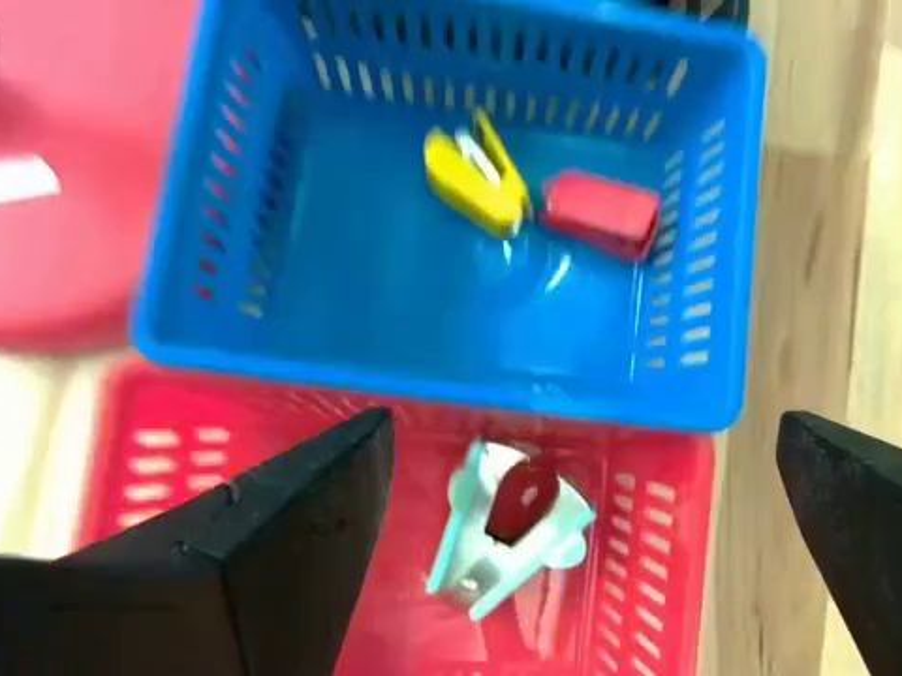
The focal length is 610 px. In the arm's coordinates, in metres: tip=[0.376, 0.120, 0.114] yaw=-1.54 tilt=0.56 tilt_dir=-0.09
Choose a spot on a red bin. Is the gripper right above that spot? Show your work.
Red bin: pixel (653, 566)
Going straight down, the gripper lands at: (544, 461)
Error right in the image ~ 0.029 m
Error up in the image ~ -0.031 m
Image right, in the arm's axes = (cos(yaw), sin(yaw)) = (cos(-1.54), sin(-1.54)) = (0.031, -1.000)
Image up, in the arm's axes = (-sin(yaw), cos(yaw)) = (1.000, 0.031)
Move = error right * image right + error up * image up = 0.029 * (0.031, -1.000) + (-0.031) * (1.000, 0.031) = (-0.030, -0.030) m
Goal = tip + move = (0.376, 0.120) + (-0.030, -0.030) = (0.346, 0.090) m
Length of the move = sqrt((-0.030)**2 + (-0.030)**2) = 0.042 m
Lined up (within 0.02 m)? 0.042 >= 0.02, so no
